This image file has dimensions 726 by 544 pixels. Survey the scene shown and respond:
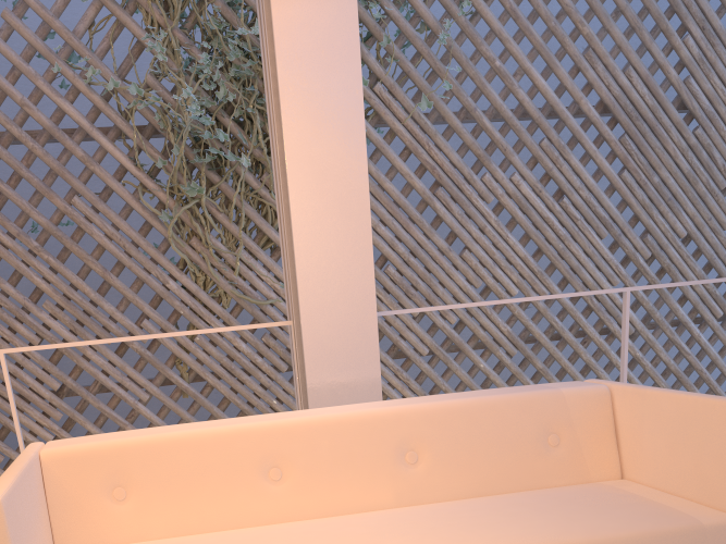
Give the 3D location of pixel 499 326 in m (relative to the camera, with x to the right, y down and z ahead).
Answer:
(0.52, 0.20, 3.71)

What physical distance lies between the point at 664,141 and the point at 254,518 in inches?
118

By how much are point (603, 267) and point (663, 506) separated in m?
2.66

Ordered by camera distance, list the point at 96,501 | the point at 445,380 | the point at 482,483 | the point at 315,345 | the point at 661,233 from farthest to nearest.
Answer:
1. the point at 661,233
2. the point at 445,380
3. the point at 315,345
4. the point at 482,483
5. the point at 96,501

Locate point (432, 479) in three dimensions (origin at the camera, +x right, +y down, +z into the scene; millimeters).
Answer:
(114, 307, 1447)

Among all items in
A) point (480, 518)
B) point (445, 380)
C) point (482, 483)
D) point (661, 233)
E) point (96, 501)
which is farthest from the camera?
point (661, 233)

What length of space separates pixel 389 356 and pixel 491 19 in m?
1.13

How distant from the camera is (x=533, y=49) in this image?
151 inches

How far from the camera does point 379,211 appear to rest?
140 inches

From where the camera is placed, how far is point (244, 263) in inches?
134

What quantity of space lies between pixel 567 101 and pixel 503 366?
184 centimetres

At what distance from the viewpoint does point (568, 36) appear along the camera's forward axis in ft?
12.6

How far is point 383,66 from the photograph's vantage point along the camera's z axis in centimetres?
362

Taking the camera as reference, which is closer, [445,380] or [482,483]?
[482,483]

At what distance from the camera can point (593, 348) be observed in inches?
205

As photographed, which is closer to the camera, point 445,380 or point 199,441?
point 199,441

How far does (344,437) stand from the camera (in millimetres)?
1446

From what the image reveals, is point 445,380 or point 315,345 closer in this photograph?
point 315,345

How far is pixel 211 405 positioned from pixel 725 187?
2.26 metres

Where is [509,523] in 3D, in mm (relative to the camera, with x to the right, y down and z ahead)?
(204, 319, 1214)

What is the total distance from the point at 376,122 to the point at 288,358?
0.85 m

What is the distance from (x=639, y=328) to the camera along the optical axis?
3.91 metres

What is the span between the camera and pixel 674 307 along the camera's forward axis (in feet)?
13.0
